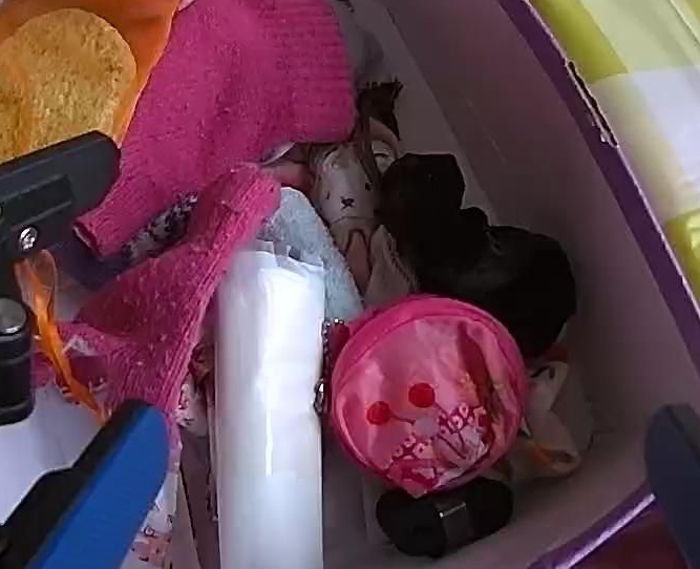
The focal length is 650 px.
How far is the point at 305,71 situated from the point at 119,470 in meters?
0.217

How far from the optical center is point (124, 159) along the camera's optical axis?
24.3 centimetres

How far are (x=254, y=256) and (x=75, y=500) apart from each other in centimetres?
14.2

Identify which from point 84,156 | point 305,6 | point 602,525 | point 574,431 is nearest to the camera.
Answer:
point 84,156

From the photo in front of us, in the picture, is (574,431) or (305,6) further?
(305,6)

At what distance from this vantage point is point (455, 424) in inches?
8.76

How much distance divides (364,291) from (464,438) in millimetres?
74

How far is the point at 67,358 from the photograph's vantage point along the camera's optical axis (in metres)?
0.212

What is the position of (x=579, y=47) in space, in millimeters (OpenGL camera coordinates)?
(83, 86, -213)

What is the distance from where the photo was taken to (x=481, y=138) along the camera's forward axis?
28.5 centimetres

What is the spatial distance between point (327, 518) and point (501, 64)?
0.196 meters

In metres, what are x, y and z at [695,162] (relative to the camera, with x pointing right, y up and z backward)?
(0.119, 0.041, -0.197)

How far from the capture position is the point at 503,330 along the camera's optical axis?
22.8cm

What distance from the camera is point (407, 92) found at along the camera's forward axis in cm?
32.9

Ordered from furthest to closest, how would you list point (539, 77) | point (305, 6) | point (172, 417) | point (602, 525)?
point (305, 6) → point (539, 77) → point (172, 417) → point (602, 525)

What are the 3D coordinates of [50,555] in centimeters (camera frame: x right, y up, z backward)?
(-4.1, -3.7, -7.5)

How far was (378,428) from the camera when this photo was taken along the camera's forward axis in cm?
22.5

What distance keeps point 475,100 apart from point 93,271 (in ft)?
0.602

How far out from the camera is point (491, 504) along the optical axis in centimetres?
22.6

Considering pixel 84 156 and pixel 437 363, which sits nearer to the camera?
pixel 84 156

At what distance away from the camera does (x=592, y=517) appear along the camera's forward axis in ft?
0.570

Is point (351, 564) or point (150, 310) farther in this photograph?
point (351, 564)

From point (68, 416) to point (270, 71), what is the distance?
17.5 centimetres
